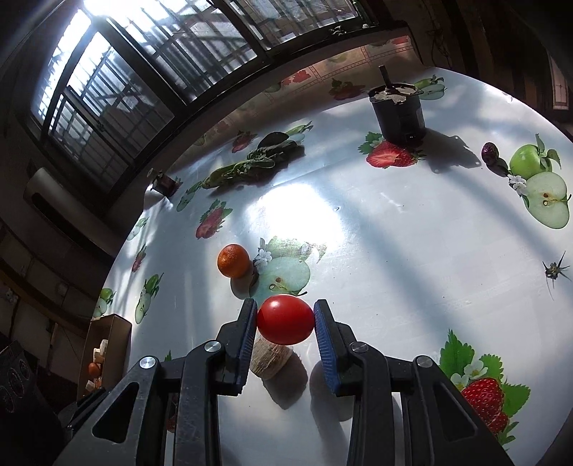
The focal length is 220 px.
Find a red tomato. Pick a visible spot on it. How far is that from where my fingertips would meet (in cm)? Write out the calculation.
Where the fingertips would meet: pixel (284, 308), depth ≈ 12.9 cm
Red tomato: pixel (285, 319), depth ≈ 11.2 cm
Ahead = object depth − fingertip depth = 11.2 − 12.9 = -1.7 cm
Right of the fingertips ≈ 0.0 cm
Down from the fingertips ≈ 0.1 cm
Total distance = √(ahead² + right² + down²) = √((-1.7)² + 0.0² + 0.1²) = 1.7 cm
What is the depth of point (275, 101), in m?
0.429
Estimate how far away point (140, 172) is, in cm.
130.5
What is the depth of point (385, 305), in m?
0.131
